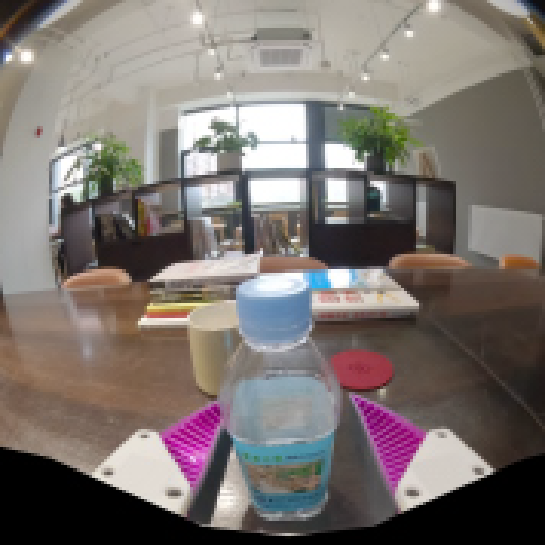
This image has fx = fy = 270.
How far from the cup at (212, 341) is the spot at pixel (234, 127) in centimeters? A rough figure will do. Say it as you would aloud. one hundred seventy-three centimetres
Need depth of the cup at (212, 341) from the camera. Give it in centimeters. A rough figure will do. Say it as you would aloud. twenty-seven centimetres
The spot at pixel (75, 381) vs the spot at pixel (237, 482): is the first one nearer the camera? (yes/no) no
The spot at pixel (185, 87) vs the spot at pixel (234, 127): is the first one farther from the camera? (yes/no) yes
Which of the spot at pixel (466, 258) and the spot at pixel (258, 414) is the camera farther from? the spot at pixel (466, 258)
